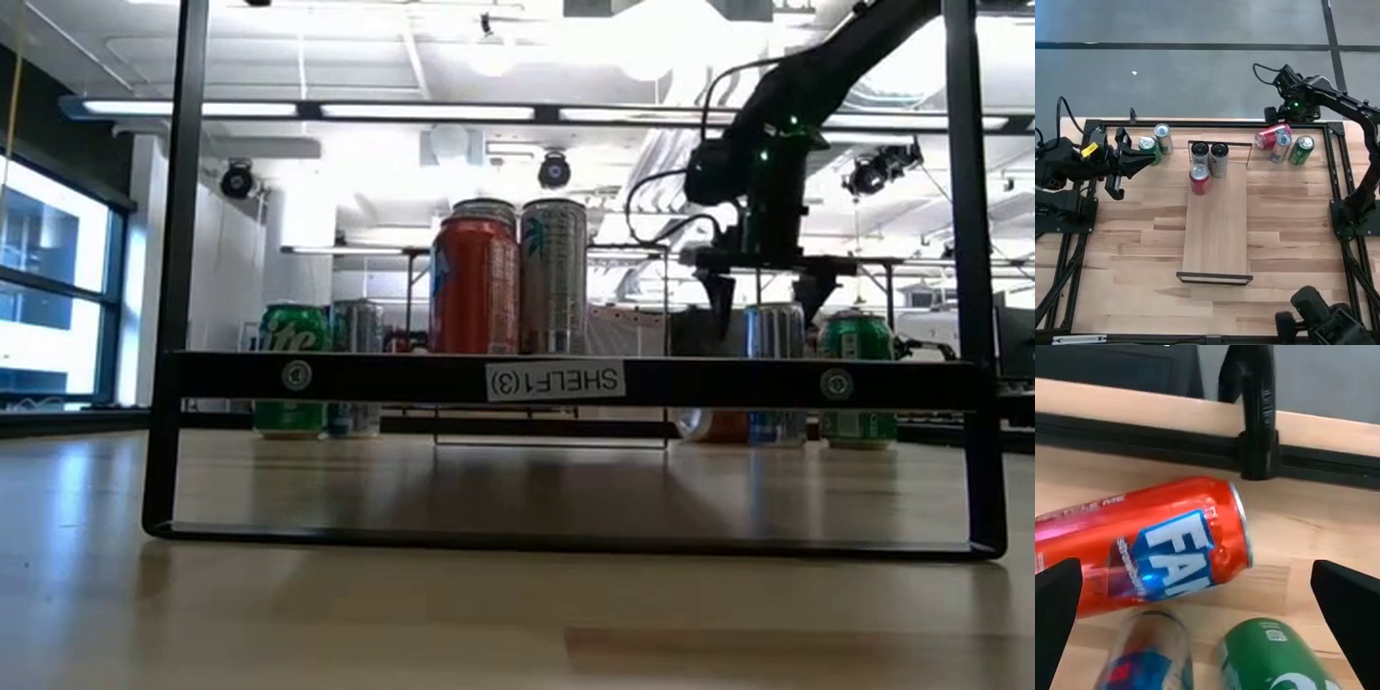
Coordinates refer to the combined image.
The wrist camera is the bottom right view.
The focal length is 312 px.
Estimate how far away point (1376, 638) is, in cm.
7.7
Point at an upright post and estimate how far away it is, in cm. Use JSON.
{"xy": [1255, 412], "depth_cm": 17.3}
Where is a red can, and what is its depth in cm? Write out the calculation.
Pixel: (1141, 550)
Opposite edges: (1119, 495), (1146, 602)
Size in pixels = sqrt((1146 - 1119)**2 + (602 - 495)**2) = 110 px
Physical size ~ 5.5 cm
Distance from the camera = focal length * physical size / size in pixels = 312 * 5.5 / 110 = 15.6 cm
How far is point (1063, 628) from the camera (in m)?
0.09
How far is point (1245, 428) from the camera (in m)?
0.18
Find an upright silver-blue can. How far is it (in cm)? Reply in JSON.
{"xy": [1145, 652], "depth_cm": 16.2}
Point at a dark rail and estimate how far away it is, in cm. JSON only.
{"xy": [1151, 436], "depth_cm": 19.8}
